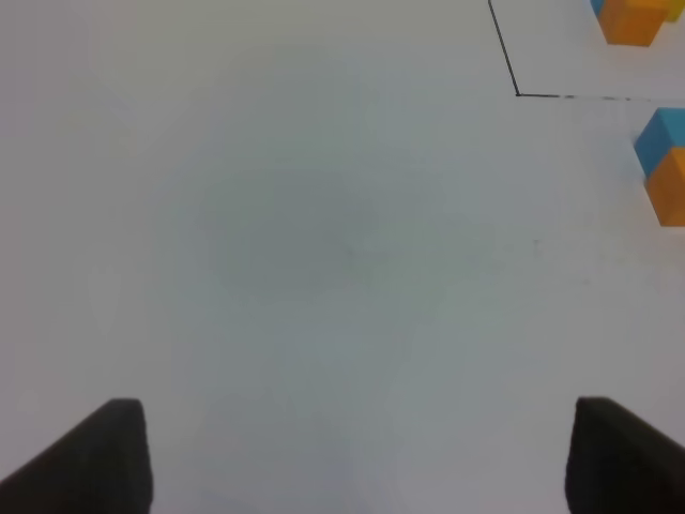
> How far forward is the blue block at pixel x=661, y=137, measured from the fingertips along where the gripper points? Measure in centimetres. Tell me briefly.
36.9 cm more.
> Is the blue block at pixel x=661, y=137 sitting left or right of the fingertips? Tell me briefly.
The blue block at pixel x=661, y=137? right.
